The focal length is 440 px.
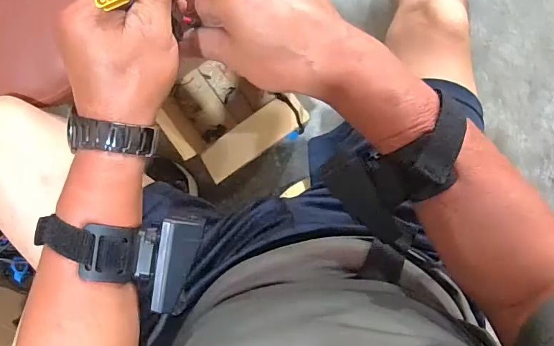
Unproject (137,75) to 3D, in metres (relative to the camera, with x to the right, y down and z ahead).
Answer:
(-0.080, -0.058, 0.246)

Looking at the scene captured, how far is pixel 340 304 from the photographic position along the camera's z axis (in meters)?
0.28

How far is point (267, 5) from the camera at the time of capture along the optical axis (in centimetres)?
25.9

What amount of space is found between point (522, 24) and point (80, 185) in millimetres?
888

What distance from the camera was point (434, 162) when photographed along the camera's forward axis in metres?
0.25

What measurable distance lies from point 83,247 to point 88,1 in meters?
0.15

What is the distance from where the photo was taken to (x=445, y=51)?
499 millimetres

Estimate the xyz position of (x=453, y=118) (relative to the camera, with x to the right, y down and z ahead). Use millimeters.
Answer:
(110, -35, 258)

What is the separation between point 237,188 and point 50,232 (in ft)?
2.03

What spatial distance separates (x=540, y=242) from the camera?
0.792 ft

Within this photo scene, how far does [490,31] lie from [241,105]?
1.763 ft

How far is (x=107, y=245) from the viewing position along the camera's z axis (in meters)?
0.25

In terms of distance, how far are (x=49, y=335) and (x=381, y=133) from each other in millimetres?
244

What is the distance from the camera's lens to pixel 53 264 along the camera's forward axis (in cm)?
25.2

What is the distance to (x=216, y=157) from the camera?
740 millimetres

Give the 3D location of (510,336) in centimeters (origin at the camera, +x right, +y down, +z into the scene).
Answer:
(16.5, 10.8, 26.0)

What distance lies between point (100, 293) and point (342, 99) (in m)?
0.19

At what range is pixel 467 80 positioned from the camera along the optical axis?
1.671 feet
